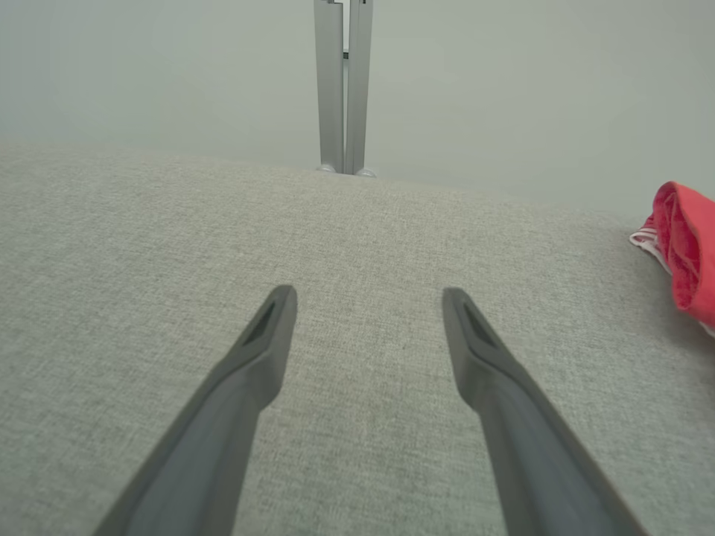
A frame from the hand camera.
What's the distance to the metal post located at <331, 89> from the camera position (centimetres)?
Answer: Around 54.9 cm
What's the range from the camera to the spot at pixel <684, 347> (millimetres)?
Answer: Around 168 mm
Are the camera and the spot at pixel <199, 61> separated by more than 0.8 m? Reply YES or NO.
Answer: NO
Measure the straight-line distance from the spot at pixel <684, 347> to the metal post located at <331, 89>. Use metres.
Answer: Around 0.524 m
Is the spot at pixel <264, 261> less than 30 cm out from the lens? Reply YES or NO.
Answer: YES
